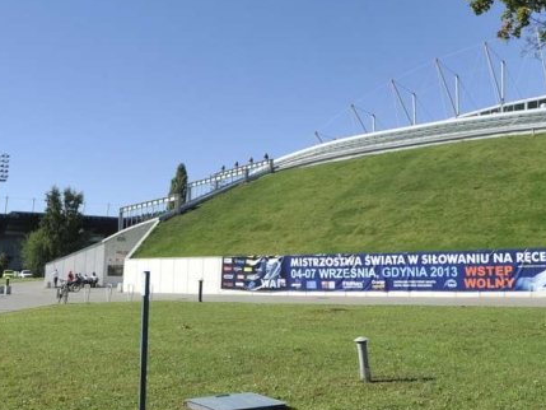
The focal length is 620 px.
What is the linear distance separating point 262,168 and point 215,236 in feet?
66.0

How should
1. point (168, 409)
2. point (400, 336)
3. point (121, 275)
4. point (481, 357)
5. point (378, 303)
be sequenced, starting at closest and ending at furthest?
point (168, 409), point (481, 357), point (400, 336), point (378, 303), point (121, 275)

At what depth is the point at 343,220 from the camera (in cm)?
4963

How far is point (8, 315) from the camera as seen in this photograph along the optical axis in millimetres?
26946

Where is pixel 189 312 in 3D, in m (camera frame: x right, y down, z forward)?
(-3.27, 4.25, 25.80)

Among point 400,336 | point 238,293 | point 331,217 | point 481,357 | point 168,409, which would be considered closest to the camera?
point 168,409

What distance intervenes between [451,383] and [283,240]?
40456 mm

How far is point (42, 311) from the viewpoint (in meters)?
28.6

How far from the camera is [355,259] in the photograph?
38.2 meters

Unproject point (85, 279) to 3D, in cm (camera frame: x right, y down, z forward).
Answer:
(-1637, 643, 5790)

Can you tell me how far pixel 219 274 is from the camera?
1762 inches

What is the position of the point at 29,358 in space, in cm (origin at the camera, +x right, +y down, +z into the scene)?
(-475, 299, 1317)

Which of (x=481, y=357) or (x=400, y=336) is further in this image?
(x=400, y=336)

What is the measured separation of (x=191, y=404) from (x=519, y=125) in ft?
196

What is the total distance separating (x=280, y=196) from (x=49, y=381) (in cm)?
5117

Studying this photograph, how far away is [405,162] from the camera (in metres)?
60.6

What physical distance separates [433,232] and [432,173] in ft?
44.7

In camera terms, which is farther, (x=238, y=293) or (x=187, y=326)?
(x=238, y=293)

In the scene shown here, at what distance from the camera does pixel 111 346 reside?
14861mm

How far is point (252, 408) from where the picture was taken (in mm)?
7559

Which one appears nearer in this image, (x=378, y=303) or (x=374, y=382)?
(x=374, y=382)

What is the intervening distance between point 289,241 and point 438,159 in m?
18.7

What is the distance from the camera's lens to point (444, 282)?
34.0 metres
